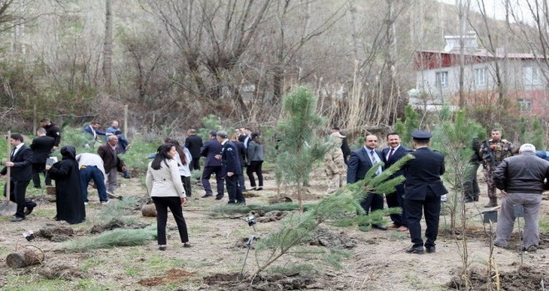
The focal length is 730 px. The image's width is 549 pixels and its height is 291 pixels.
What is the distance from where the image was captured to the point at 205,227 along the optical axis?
40.6 feet

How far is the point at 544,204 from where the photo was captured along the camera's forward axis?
15773 mm

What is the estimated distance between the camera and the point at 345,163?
22.6 metres

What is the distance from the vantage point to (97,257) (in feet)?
31.0

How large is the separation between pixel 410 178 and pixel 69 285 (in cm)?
460

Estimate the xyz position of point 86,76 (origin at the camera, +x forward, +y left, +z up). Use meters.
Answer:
(32.84, 8.49, 3.13)

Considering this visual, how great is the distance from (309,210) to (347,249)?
3.23 metres

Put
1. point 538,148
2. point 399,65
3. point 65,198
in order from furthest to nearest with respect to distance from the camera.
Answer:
point 399,65, point 538,148, point 65,198

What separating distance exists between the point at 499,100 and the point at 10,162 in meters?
23.4

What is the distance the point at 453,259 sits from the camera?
9.24 meters

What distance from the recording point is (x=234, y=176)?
15031mm

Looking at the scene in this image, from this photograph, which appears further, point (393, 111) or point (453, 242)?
point (393, 111)

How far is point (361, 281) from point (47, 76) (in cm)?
2557

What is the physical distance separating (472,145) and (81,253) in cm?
835

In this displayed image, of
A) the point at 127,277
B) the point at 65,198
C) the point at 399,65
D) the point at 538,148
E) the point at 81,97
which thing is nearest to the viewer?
the point at 127,277

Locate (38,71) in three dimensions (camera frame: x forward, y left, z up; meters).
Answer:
(29.47, 9.53, 2.98)

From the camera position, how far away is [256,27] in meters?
31.3

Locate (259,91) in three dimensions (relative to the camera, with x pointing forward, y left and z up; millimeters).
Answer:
(31562, 666, 2359)

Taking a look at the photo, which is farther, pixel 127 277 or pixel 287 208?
pixel 287 208

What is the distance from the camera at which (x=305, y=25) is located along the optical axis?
33156 mm

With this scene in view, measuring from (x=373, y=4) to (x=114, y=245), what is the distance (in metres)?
30.1

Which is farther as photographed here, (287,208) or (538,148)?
(538,148)

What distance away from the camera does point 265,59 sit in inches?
1251
